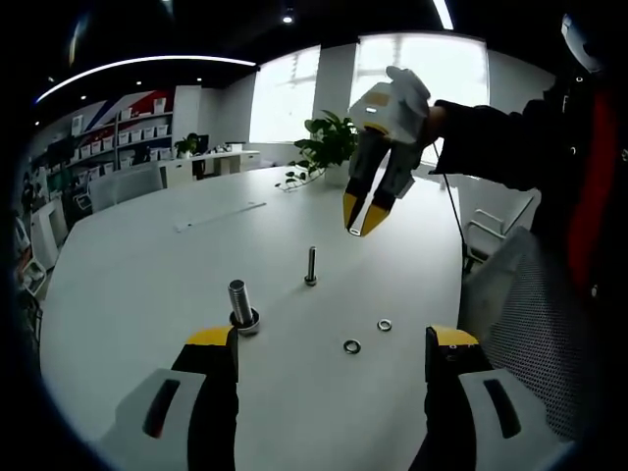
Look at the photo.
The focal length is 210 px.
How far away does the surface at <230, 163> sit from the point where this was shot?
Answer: 115.8 in
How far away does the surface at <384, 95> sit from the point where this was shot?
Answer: 6.0 in
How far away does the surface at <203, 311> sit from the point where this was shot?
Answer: 8.8 in
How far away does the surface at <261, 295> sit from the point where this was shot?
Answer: 10.6 in
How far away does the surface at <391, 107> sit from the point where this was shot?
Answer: 5.9 in
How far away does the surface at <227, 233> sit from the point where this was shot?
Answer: 16.8 in
